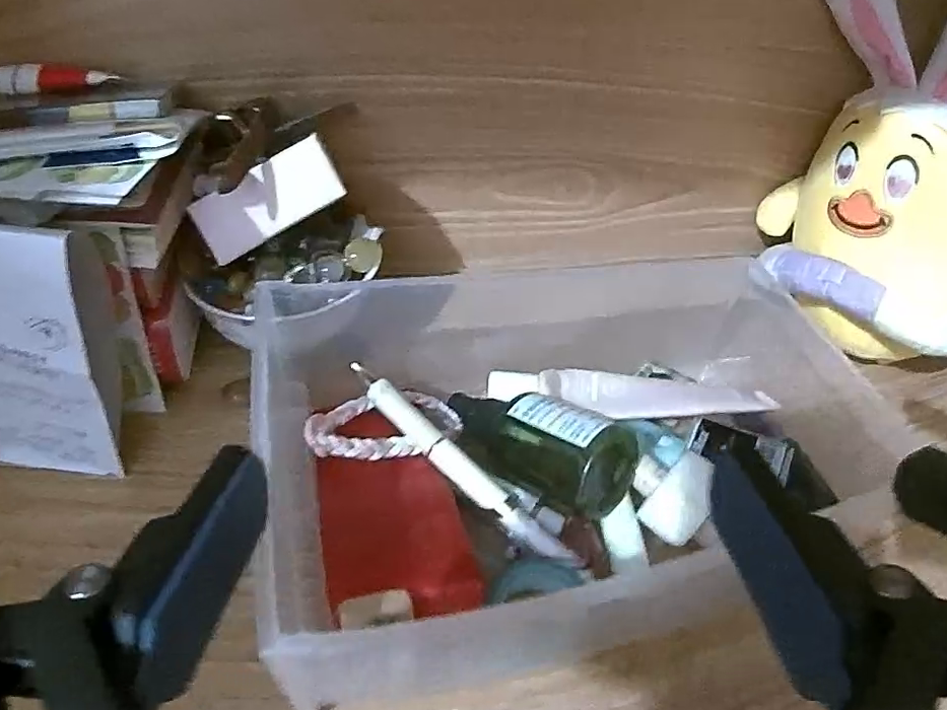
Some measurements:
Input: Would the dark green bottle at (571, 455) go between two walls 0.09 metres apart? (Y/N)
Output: Y
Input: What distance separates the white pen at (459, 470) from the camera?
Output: Somewhere near 24.4 centimetres.
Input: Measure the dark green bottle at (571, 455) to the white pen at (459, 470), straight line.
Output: 4.7 centimetres
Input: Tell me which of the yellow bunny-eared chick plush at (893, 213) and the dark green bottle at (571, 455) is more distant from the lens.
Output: The yellow bunny-eared chick plush, it's more distant.
